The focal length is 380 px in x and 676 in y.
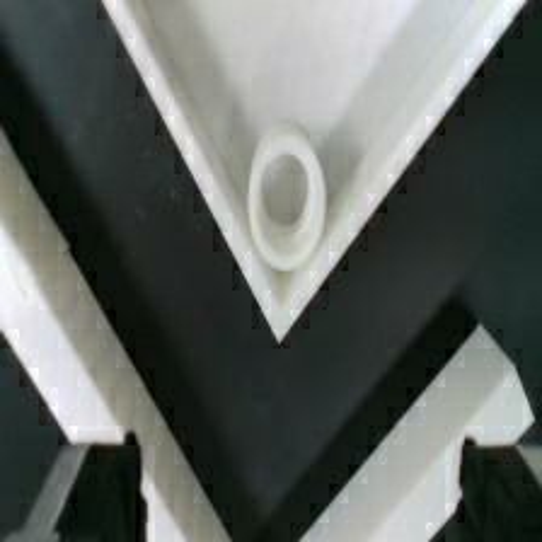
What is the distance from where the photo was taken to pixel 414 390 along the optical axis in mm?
209

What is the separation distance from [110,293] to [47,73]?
6.4 cm

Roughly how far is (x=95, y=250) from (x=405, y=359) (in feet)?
0.535

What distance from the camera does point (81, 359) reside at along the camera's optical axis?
17.4 centimetres

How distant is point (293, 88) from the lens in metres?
0.177

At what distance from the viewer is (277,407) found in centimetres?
20.7

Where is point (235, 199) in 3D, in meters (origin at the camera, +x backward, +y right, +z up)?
(-0.177, -0.018, 0.017)

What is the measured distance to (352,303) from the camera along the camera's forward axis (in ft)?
0.652

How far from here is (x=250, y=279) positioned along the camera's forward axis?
0.163 meters

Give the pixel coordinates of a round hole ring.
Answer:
[291, 194]

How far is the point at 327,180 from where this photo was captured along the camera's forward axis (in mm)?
185

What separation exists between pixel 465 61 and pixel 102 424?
181 mm

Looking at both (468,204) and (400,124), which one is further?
(468,204)

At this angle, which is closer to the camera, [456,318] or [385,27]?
[385,27]

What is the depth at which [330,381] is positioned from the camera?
0.675ft

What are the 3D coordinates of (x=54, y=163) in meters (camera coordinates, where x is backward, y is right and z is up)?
(-0.183, -0.105, 0.028)

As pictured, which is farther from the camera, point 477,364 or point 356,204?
point 477,364

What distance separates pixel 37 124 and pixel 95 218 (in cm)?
3.5
